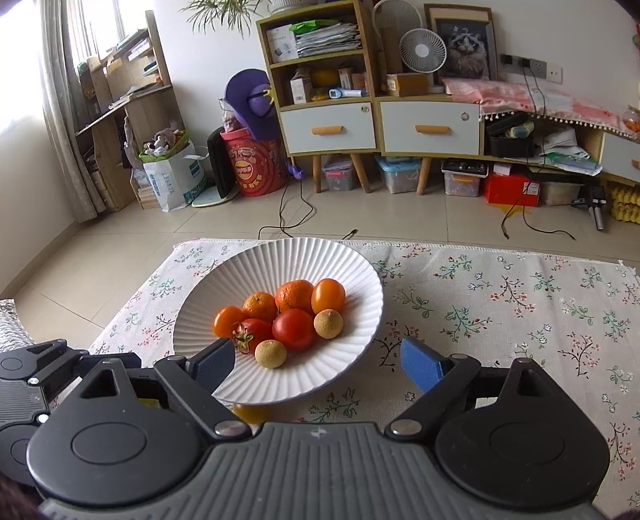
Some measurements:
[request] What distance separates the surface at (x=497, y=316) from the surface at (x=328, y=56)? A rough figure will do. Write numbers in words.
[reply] Ninety-five centimetres
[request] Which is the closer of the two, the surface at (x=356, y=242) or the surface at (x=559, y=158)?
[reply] The surface at (x=356, y=242)
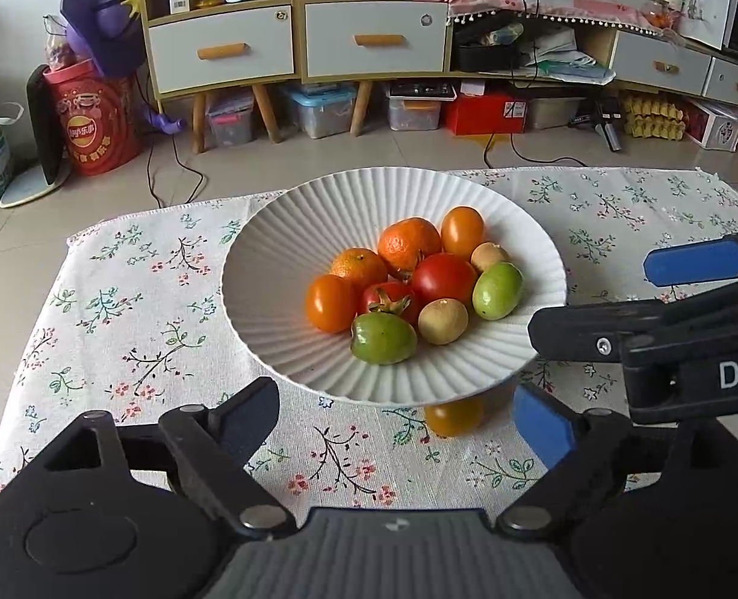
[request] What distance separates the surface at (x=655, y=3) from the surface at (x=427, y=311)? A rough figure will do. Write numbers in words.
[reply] One hundred fifty-eight centimetres
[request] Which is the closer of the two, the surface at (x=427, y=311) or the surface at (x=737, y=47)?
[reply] The surface at (x=427, y=311)
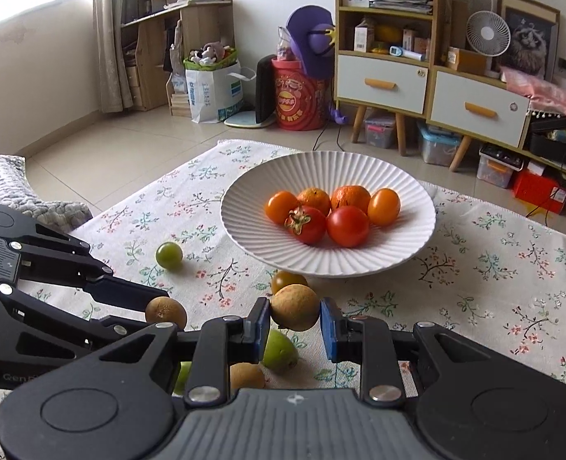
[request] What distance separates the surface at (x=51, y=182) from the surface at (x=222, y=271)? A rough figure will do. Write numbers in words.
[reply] One hundred thirty-nine centimetres
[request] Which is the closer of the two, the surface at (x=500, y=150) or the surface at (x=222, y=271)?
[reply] The surface at (x=222, y=271)
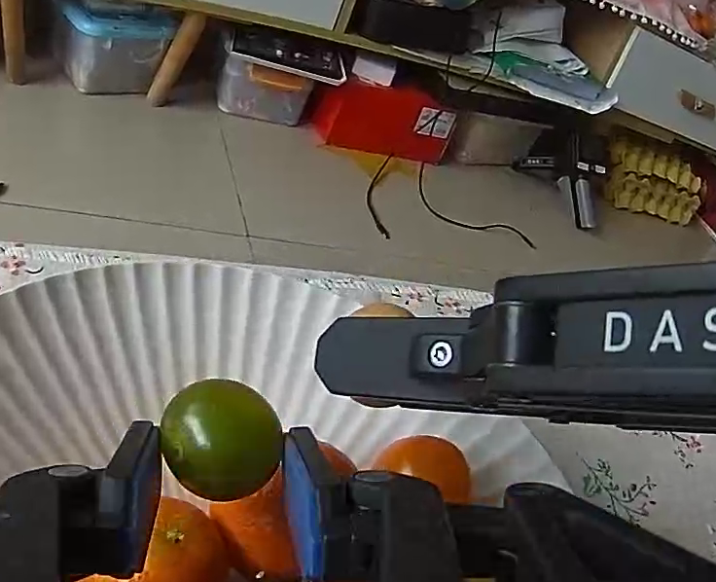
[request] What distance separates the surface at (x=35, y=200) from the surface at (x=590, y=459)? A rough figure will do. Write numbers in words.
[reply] Sixty-nine centimetres
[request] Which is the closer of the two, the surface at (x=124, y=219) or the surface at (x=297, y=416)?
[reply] The surface at (x=297, y=416)
